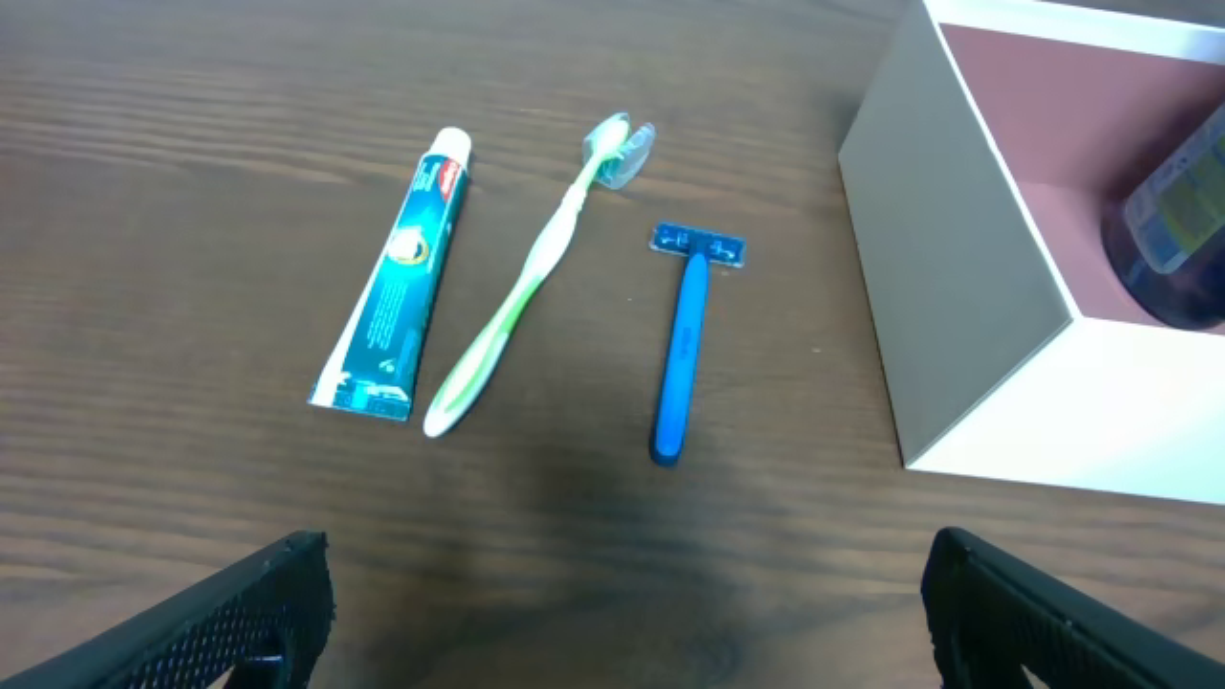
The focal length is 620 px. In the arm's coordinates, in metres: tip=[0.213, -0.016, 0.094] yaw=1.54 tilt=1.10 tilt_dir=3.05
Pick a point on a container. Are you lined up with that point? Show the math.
Container: at (957, 288)
Where the gripper would land, going straight down: (568, 680)
Gap right in the picture: about 0.123 m
Gap up in the picture: about 0.111 m
Picture right, in the arm's axes = (cos(yaw), sin(yaw)) = (cos(1.54), sin(1.54)) = (0.031, 1.000)
Picture up, in the arm's axes = (-sin(yaw), cos(yaw)) = (-1.000, 0.031)
Move = gap right * picture right + gap up * picture up = 0.123 * (0.031, 1.000) + 0.111 * (-1.000, 0.031) = (-0.107, 0.126) m
Goal = tip + move = (0.213, -0.016) + (-0.107, 0.126) = (0.106, 0.110) m
Distance to move = sqrt((-0.107)^2 + 0.126^2) = 0.165 m
Lined up (within 0.02 m)? 0.165 >= 0.02, so no
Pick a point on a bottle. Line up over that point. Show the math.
Bottle: at (1178, 221)
Where the gripper would land, going straight down: (568, 680)
Gap right in the picture: about 0.264 m
Gap up in the picture: about 0.182 m
Picture right, in the arm's axes = (cos(yaw), sin(yaw)) = (cos(1.54), sin(1.54)) = (0.031, 1.000)
Picture up, in the arm's axes = (-sin(yaw), cos(yaw)) = (-1.000, 0.031)
Move = gap right * picture right + gap up * picture up = 0.264 * (0.031, 1.000) + 0.182 * (-1.000, 0.031) = (-0.174, 0.270) m
Goal = tip + move = (0.213, -0.016) + (-0.174, 0.270) = (0.039, 0.254) m
Distance to move = sqrt((-0.174)^2 + 0.270^2) = 0.321 m
Already lined up (within 0.02 m)? 0.321 >= 0.02, so no
